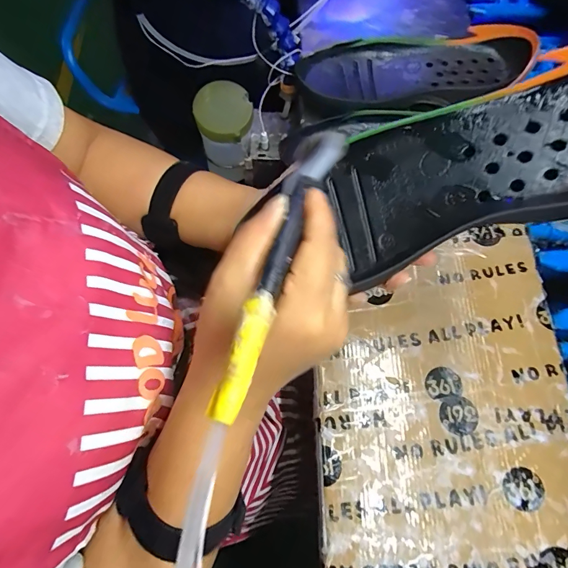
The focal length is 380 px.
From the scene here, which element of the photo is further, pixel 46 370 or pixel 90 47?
pixel 90 47

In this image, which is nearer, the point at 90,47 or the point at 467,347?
the point at 467,347

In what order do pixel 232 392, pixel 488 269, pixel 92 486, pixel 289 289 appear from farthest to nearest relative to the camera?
pixel 488 269 → pixel 92 486 → pixel 289 289 → pixel 232 392

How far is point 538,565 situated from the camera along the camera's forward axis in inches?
12.17

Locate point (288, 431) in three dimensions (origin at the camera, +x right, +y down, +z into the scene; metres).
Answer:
(0.006, 0.187, 0.483)

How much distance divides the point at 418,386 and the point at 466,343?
65 millimetres

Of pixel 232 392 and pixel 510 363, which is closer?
pixel 232 392

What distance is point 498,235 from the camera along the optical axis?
40.8 centimetres

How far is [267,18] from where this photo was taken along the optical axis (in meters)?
0.40

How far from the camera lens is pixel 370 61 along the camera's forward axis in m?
0.47

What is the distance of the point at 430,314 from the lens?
38.1 centimetres

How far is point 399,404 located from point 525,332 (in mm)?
146

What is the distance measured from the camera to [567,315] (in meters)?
0.42

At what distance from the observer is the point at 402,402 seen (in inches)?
13.93

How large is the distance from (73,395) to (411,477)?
0.28 metres

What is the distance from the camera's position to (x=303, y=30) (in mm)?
545

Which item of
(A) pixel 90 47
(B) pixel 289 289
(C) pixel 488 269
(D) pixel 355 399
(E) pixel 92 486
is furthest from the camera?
(A) pixel 90 47

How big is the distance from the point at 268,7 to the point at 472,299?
1.199 feet

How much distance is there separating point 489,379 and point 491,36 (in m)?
0.40

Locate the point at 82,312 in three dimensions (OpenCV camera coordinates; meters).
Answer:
(-0.104, 0.015, 0.198)

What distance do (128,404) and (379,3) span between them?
1.997 feet

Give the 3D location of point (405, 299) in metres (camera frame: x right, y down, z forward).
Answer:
(0.122, 0.015, 0.385)

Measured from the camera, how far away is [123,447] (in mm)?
207
